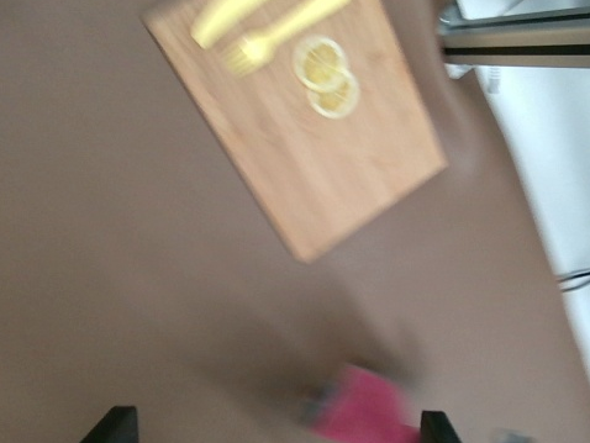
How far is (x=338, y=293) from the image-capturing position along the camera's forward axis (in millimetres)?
674

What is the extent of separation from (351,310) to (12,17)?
0.521m

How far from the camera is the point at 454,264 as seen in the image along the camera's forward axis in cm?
72.6

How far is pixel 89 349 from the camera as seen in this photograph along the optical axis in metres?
0.585

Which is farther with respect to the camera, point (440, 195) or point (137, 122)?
point (440, 195)

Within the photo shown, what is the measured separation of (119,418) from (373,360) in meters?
0.640

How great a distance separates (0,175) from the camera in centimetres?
50.2

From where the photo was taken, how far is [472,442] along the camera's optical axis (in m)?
0.872

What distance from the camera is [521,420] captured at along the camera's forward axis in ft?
2.959

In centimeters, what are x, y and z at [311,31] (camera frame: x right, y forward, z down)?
(1.9, 54.6, -21.0)

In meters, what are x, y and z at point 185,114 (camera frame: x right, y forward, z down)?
(-0.121, 0.542, -0.118)

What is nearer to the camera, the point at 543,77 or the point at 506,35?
the point at 506,35

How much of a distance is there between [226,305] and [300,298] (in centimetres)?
10.3

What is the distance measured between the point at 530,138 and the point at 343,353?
42.1 cm

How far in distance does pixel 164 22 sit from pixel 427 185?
389mm

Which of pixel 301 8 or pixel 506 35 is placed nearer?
pixel 506 35

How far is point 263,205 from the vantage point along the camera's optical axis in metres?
0.595

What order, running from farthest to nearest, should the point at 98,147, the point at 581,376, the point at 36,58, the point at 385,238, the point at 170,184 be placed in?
the point at 581,376 > the point at 385,238 > the point at 170,184 > the point at 98,147 > the point at 36,58

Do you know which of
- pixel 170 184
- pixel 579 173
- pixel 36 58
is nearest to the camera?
pixel 36 58

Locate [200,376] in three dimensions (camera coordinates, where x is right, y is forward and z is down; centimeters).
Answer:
(-12.9, 64.4, 21.3)

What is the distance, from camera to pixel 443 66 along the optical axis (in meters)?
0.621

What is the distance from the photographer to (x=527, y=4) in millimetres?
630

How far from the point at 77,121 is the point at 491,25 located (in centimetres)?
46.7
